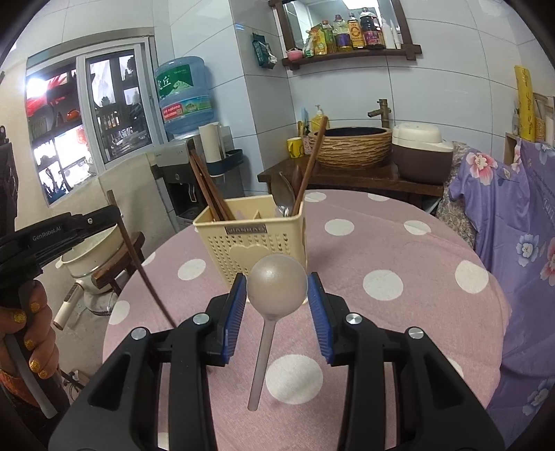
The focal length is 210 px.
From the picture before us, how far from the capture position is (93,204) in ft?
2.42

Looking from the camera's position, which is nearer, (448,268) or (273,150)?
(448,268)

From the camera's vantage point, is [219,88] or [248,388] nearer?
[248,388]

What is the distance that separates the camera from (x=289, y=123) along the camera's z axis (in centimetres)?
115.9

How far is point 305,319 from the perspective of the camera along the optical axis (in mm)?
288

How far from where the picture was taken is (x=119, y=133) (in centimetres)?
85.2

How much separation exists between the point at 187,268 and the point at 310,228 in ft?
0.98

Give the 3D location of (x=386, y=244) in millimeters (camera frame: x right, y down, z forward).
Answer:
(225, 40, 393)

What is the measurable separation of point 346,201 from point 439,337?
45.0 cm

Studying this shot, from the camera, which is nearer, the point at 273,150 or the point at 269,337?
the point at 269,337

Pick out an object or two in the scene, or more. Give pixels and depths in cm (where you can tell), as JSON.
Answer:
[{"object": "round table", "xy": [398, 243], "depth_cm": 38.5}, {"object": "woven basin", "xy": [350, 146], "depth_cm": 72.2}, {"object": "grey spoon", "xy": [277, 288], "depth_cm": 11.4}, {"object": "basket", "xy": [253, 239], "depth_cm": 26.1}, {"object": "purple flowered cloth", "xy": [513, 215]}, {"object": "metal spoon", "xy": [282, 198], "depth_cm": 28.4}]

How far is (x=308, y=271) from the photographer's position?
0.38 metres

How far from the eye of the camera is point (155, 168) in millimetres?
1003

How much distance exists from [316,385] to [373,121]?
117.8 centimetres

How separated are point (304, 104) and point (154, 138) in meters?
0.90

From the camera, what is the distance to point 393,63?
0.73 m

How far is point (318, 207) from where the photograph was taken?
0.59 m

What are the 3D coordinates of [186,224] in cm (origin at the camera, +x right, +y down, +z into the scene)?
(-50.4, 0.3, 112.7)
